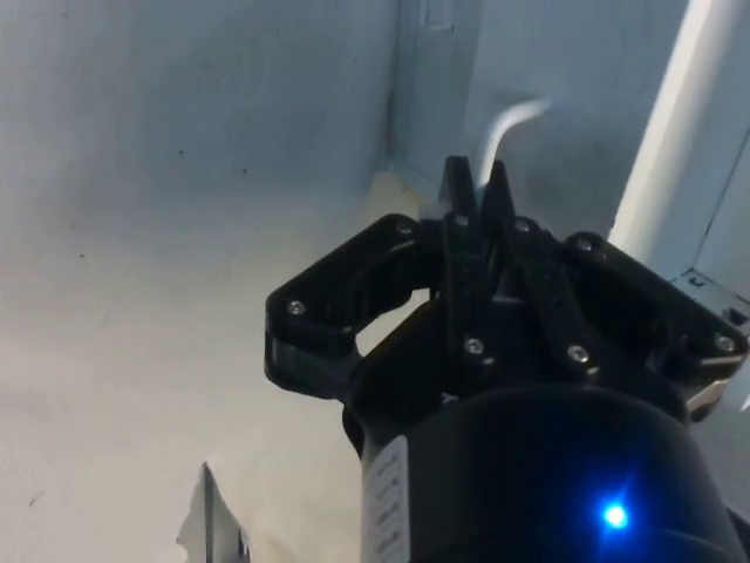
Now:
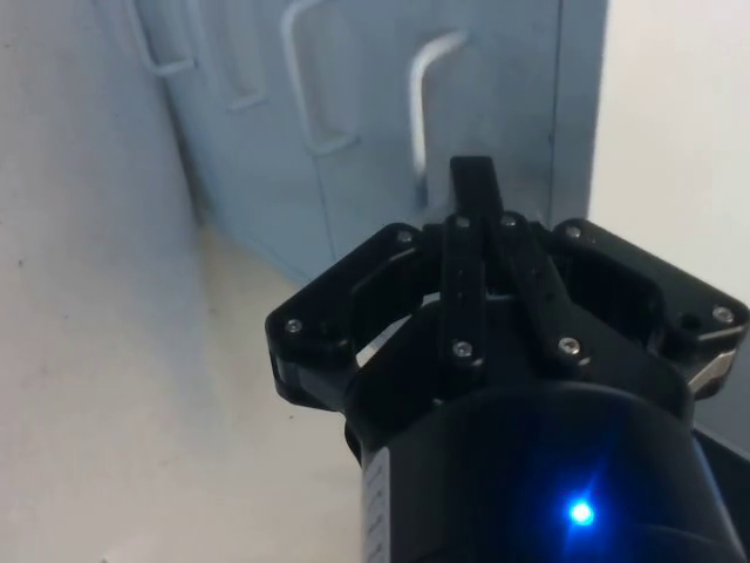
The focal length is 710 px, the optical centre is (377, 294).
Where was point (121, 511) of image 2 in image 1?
[235, 419]
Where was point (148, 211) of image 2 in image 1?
[344, 150]
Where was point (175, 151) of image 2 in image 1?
[379, 102]
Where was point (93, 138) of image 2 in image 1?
[330, 76]
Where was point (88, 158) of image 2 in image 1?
[321, 92]
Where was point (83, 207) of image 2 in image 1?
[303, 133]
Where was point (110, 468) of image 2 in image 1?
[241, 376]
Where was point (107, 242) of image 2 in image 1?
[308, 169]
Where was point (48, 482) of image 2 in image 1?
[195, 377]
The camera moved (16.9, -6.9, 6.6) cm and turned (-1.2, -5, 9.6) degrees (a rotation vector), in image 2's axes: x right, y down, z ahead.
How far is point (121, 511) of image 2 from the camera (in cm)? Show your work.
In image 1: (235, 419)
Lens distortion: small
Without the rotation = (235, 419) rotated by (1.2, 5, -9.6) degrees = (320, 419)
Disparity in x = 320 - 121 = 199 px
Pixels from centre = 320 - 377 = -57 px
Depth = (focal length · move right - pixels from centre · move ahead) / disparity = (710 · 16.9 - (-57) · 6.6) / 199 = (11999 - (-376.2)) / 199 = 12375.2 / 199 = 62.2 cm
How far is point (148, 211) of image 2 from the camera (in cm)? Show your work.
In image 1: (344, 150)
Lens distortion: small
Without the rotation = (344, 150) rotated by (1.2, 5, -9.6) degrees = (381, 137)
Disparity in x = 381 - 148 = 233 px
Pixels from centre = 381 - 377 = 4 px
Depth = (focal length · move right - pixels from centre · move ahead) / disparity = (710 · 16.9 - 4 · 6.6) / 233 = (11999 - 26.4) / 233 = 11972.6 / 233 = 51.4 cm
